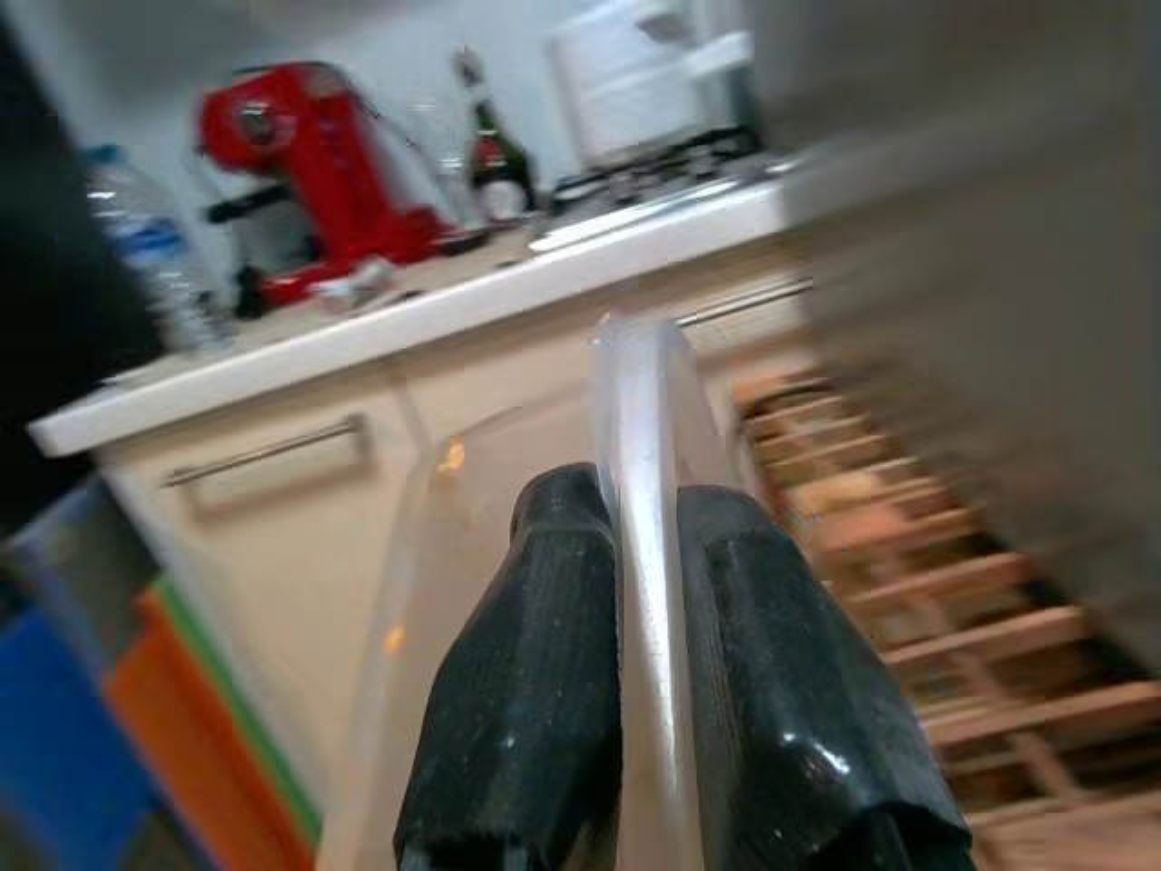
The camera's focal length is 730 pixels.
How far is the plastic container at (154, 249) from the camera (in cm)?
66.9
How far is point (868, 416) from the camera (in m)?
0.52
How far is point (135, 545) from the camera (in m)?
0.72
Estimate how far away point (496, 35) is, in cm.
91.8
